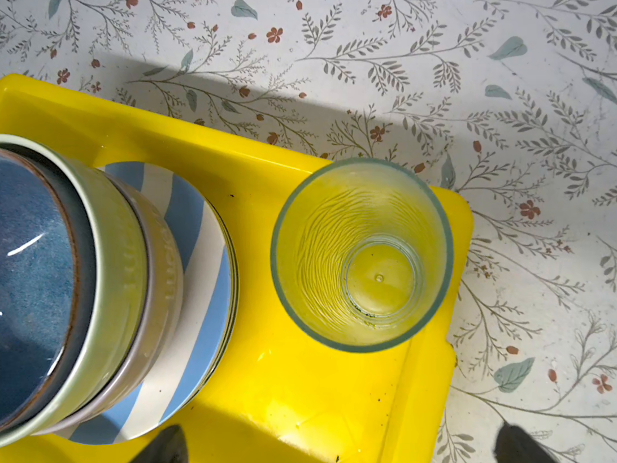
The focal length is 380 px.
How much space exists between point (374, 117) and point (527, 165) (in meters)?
0.133

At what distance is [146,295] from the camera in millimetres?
229

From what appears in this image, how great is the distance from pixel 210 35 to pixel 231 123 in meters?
0.095

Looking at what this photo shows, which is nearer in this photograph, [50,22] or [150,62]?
[150,62]

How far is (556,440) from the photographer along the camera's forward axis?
0.254 metres

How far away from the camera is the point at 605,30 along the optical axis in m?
0.293

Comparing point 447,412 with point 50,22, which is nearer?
point 447,412

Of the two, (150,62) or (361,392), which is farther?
(150,62)

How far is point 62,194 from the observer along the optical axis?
20.6 centimetres

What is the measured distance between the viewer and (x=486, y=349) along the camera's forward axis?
0.277 meters

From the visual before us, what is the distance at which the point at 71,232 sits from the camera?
0.644 feet

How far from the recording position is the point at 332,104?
0.346m

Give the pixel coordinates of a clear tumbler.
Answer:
(361,252)

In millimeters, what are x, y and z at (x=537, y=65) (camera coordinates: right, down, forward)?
(194, -131, 304)

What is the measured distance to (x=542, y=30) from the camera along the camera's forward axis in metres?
0.307

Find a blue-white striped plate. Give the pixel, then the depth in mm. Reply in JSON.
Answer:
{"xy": [200, 252], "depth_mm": 302}

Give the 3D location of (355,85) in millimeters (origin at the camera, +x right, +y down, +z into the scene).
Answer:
(43, -124, 344)

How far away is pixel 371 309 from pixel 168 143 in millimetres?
189

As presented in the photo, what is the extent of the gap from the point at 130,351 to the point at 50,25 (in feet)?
1.313
